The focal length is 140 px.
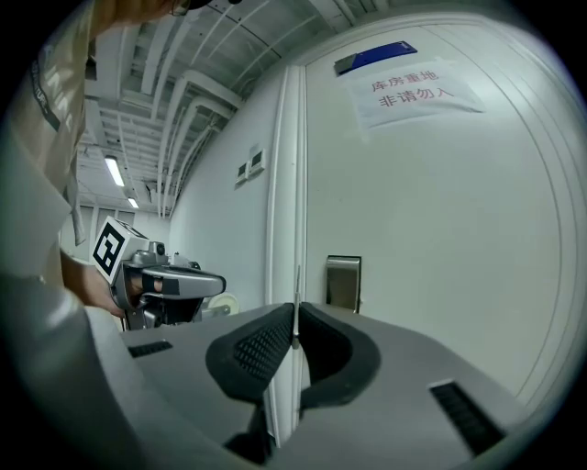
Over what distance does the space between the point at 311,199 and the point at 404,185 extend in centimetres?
20.5

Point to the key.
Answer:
(296,307)

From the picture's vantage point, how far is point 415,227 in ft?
0.635

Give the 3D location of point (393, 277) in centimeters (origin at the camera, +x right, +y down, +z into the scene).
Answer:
(17.0, 7.4, 21.0)

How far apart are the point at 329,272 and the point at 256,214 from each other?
320 mm

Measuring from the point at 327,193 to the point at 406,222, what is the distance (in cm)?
17.5

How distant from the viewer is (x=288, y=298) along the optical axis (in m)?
0.337

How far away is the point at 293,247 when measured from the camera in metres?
0.346

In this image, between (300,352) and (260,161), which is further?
(260,161)

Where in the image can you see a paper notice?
[408, 92]

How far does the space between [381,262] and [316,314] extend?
0.194m

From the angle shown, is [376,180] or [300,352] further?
[300,352]

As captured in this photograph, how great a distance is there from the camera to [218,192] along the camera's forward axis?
29.49 inches

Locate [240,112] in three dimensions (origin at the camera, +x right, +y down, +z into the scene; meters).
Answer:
(-0.405, -0.902, 0.777)

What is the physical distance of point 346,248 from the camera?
0.889 ft

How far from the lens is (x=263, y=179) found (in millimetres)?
465

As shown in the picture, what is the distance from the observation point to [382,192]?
0.232 m

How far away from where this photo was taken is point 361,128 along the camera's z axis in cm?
25.9

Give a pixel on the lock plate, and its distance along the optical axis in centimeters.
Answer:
(343, 282), 25.7 centimeters

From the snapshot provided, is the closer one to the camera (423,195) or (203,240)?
(423,195)
